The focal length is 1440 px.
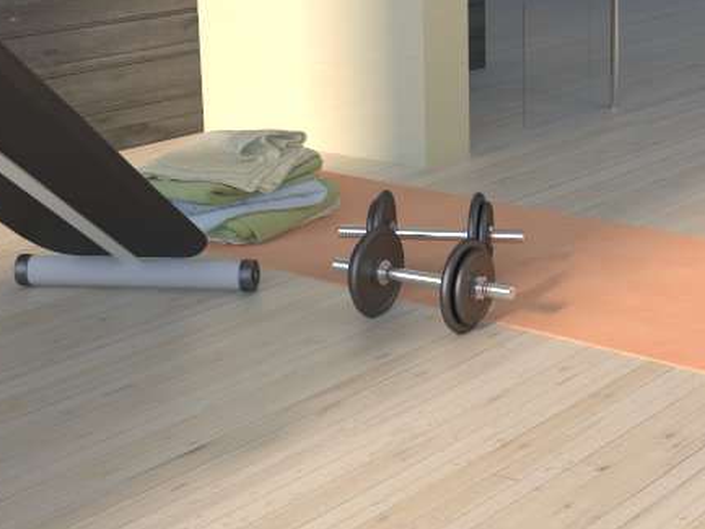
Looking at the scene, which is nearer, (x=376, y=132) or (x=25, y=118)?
(x=25, y=118)

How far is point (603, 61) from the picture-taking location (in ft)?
14.9

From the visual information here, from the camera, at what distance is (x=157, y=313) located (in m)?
2.82

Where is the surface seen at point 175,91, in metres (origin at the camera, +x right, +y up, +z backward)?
(-0.53, 0.52, -4.37)

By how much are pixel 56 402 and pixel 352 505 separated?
2.08 ft

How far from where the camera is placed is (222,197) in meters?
3.23

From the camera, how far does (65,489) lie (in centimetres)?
210

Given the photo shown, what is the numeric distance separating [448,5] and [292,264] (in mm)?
1116

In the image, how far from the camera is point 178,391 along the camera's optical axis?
243 cm

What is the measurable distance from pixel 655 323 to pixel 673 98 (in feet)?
7.56

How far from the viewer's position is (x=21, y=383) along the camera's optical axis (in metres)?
2.50

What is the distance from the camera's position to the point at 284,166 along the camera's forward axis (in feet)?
10.8

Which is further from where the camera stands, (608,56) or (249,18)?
(608,56)

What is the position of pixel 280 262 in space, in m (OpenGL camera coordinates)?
(-0.15, 0.00, -3.11)

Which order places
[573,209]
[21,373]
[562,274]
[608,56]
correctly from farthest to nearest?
[608,56] > [573,209] > [562,274] > [21,373]

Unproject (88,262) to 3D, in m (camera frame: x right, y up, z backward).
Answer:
(-0.53, 0.01, -2.96)

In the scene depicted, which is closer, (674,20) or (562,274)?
(562,274)

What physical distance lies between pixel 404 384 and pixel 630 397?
373 millimetres

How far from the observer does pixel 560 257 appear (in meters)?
3.07

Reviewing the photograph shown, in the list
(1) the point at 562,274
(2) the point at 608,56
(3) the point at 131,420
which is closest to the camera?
(3) the point at 131,420

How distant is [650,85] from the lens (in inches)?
199

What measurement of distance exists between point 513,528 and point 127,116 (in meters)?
2.60

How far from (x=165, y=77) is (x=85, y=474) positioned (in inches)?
92.7
